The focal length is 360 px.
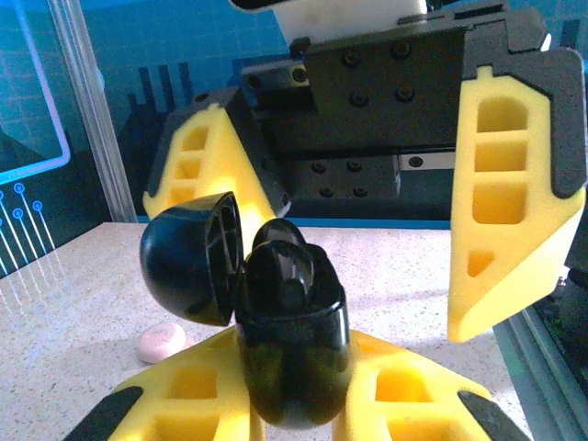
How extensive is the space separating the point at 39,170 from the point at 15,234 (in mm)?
121

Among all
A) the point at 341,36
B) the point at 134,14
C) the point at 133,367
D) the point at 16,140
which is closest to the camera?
the point at 341,36

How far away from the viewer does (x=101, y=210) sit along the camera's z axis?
30.24 inches

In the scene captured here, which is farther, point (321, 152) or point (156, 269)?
point (321, 152)

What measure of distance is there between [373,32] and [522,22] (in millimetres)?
43

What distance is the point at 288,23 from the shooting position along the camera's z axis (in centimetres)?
12.7

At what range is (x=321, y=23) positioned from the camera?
0.123m

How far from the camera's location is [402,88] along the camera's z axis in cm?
12.2

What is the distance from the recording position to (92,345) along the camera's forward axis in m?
0.397

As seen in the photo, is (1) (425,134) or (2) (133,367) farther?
(2) (133,367)

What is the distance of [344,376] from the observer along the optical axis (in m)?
0.061

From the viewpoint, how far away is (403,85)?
0.120 meters

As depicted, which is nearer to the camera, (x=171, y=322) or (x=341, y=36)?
(x=341, y=36)

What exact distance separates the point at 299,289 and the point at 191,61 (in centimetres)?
69.3

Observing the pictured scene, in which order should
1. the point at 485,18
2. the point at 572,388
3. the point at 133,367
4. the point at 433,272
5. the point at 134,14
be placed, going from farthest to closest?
the point at 134,14, the point at 433,272, the point at 133,367, the point at 572,388, the point at 485,18

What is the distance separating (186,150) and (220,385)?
86 mm

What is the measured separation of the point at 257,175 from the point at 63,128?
2.298 ft

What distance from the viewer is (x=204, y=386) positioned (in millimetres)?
69

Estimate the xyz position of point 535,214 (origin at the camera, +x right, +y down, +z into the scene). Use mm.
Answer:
(51, -1, 75)

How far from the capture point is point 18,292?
520mm

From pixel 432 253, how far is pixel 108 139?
26.18 inches

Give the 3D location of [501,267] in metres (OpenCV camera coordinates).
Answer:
(0.043, 0.010, 0.073)

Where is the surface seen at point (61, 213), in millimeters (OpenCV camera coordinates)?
(-443, -12, 675)
